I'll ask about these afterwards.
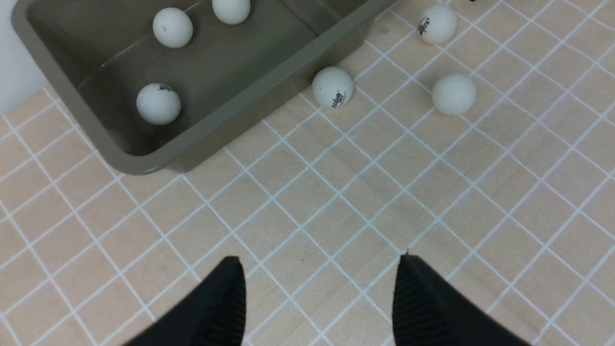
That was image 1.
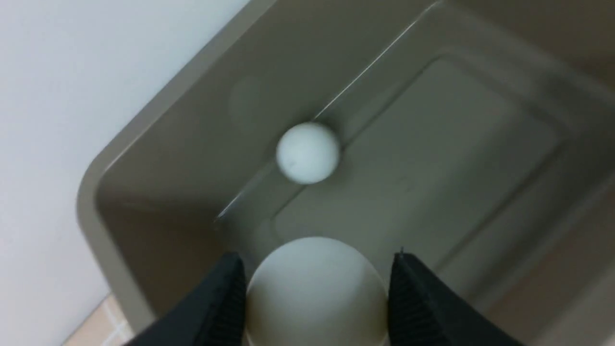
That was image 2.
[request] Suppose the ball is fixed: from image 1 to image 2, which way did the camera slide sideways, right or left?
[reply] right
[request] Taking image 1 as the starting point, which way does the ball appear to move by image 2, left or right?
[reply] left
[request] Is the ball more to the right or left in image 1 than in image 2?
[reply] right
